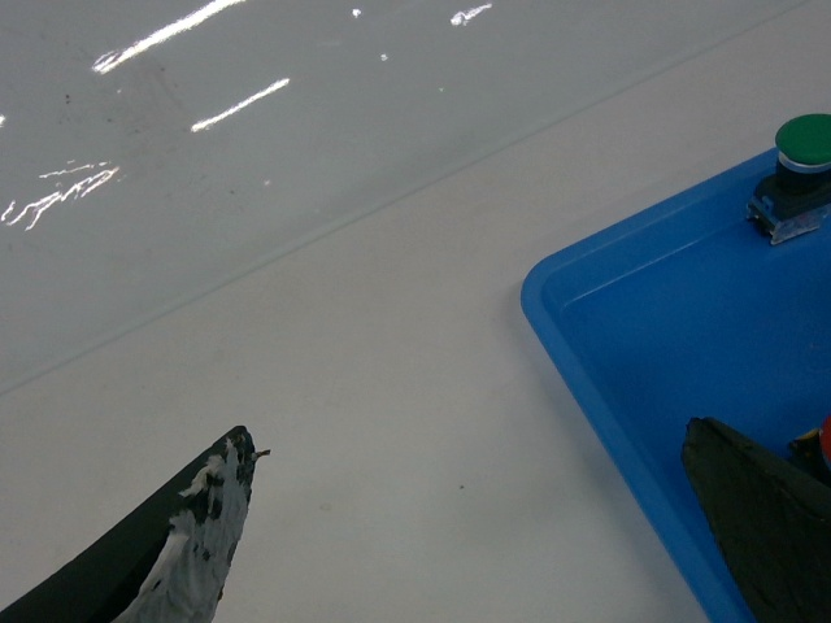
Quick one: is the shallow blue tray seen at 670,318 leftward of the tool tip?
no
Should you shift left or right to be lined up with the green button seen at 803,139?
right
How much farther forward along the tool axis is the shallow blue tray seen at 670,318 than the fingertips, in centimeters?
approximately 21.4 centimeters
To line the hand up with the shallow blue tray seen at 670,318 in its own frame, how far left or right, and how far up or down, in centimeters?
14.8 centimeters right; 9.7 centimeters down
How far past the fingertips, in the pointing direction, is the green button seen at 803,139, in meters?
approximately 0.224 meters
